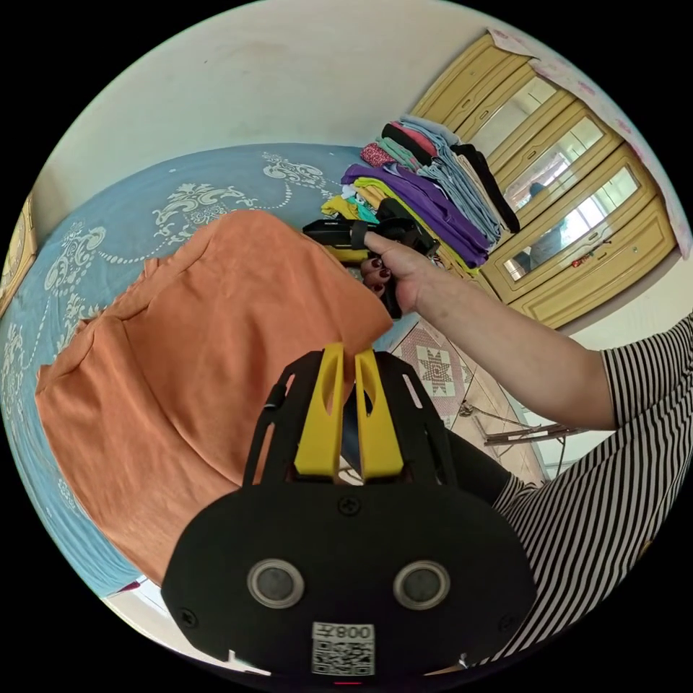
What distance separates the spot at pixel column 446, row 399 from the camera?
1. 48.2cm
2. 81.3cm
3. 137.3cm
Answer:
3. 137.3cm
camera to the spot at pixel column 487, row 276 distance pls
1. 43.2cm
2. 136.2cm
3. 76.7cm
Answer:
2. 136.2cm
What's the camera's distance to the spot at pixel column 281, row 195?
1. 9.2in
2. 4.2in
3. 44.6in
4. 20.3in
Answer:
4. 20.3in
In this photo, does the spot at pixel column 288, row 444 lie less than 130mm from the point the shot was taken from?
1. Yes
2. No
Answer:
1. Yes
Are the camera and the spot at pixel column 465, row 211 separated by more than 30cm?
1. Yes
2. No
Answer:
1. Yes
